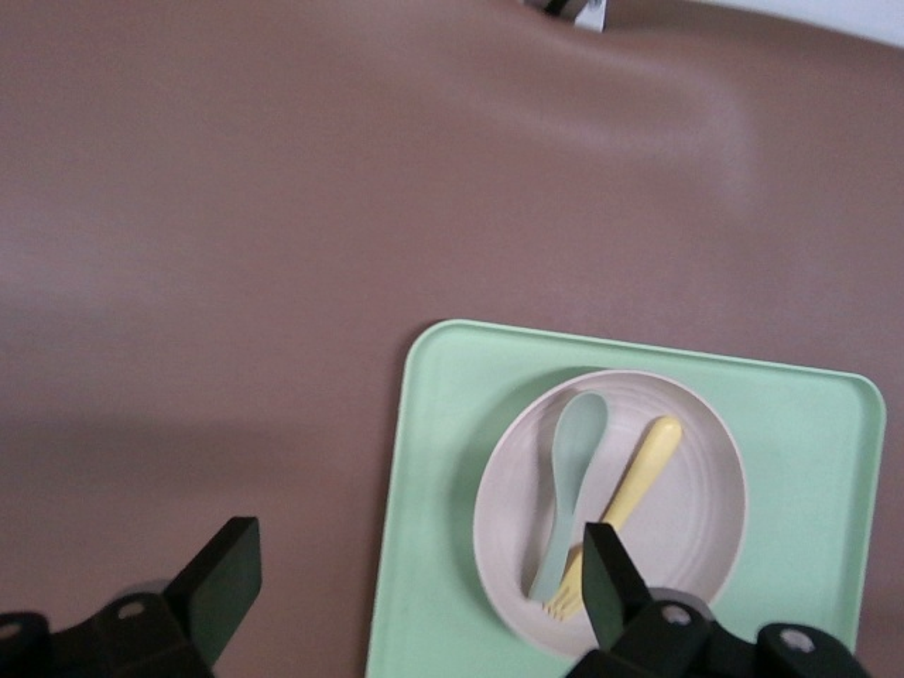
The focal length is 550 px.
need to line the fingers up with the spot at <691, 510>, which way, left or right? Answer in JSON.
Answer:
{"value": "right"}
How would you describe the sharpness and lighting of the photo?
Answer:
The image is slightly soft and grainy, with dim, diffuse lighting.
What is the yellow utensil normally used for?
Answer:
Picking up food to eat
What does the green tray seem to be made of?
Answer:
Plastic
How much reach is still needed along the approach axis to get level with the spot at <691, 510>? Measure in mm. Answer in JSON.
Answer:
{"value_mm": 200}
